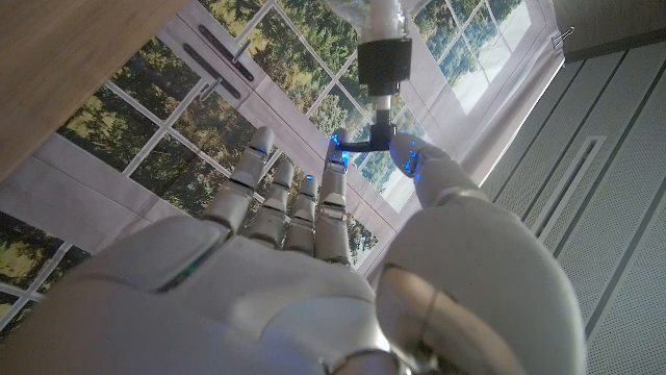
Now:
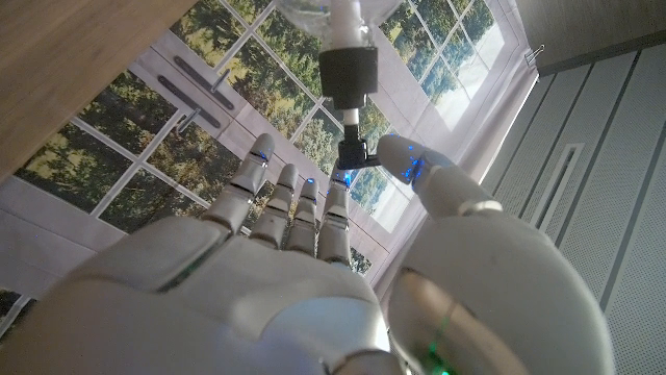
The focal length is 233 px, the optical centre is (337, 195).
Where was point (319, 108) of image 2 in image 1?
[336, 84]
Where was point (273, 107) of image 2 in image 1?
[290, 81]
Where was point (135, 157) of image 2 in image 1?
[162, 122]
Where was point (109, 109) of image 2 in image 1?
[139, 75]
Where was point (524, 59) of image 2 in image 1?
[551, 42]
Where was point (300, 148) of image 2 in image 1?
[315, 123]
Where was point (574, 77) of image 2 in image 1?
[605, 65]
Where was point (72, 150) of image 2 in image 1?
[106, 112]
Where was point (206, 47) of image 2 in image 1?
[229, 17]
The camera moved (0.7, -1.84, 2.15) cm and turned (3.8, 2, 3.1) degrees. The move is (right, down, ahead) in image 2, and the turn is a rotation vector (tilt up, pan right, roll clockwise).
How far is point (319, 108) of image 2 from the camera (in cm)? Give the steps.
Same point in image 1: (336, 84)
Lens distortion: small, but non-square pixels can throw off triangulation
Depth ≈ 57.8 cm
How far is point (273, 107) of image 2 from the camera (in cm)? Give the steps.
Same point in image 1: (290, 81)
Lens distortion: small, but non-square pixels can throw off triangulation
Depth ≈ 53.0 cm
